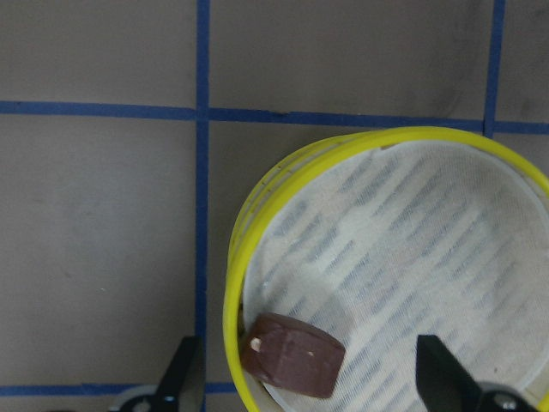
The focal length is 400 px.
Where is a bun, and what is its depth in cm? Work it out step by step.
Position in the image: (291, 354)
Edge pixels: (242, 339), (339, 370)
Size in the image = sqrt((339 - 242)^2 + (370 - 339)^2) = 102 px
Actual size: about 6.1 cm
Distance = focal length * actual size / size in the image = 400 * 6.1 / 102 = 23.9 cm
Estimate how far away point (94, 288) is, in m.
0.34
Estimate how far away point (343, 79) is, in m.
0.33
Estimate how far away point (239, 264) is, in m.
0.22
